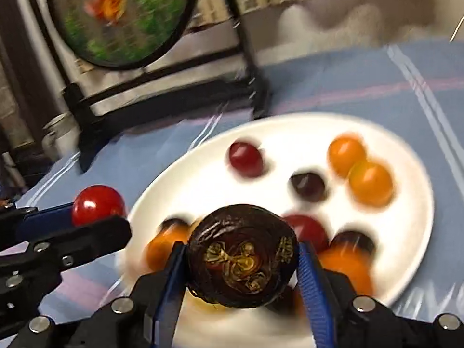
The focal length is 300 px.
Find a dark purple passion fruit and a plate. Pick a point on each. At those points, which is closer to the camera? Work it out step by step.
Dark purple passion fruit: at (242, 254), depth ≈ 10.7 cm
Plate: at (413, 244), depth ≈ 16.2 cm
Compare the depths: 10.7 < 16.2
Answer: dark purple passion fruit
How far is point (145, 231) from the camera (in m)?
0.256
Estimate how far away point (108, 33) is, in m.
0.406
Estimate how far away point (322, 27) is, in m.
0.914
